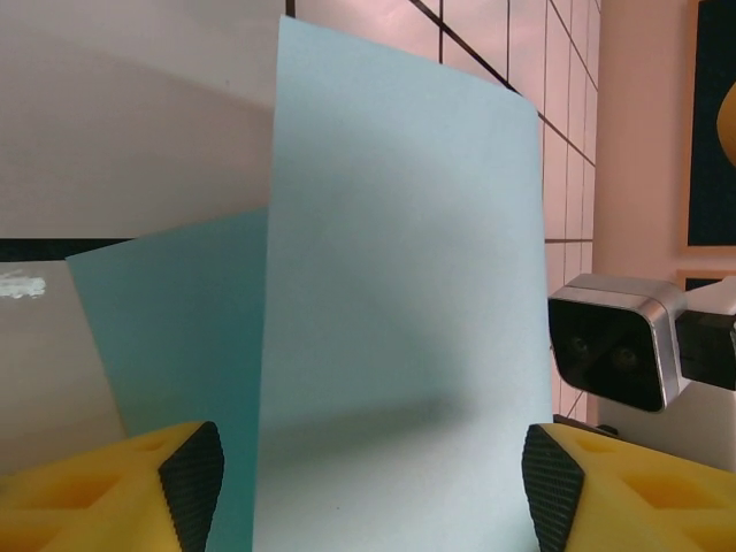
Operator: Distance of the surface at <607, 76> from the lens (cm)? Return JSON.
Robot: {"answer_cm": 62.2}
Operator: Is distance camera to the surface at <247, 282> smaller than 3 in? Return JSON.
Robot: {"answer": false}
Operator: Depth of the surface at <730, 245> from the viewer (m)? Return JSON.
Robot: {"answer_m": 0.572}
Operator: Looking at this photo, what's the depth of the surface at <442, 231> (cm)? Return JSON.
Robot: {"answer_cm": 9.8}
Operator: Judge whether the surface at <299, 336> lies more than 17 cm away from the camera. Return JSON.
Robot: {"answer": false}
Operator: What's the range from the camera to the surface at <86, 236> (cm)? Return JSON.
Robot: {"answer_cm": 8.6}
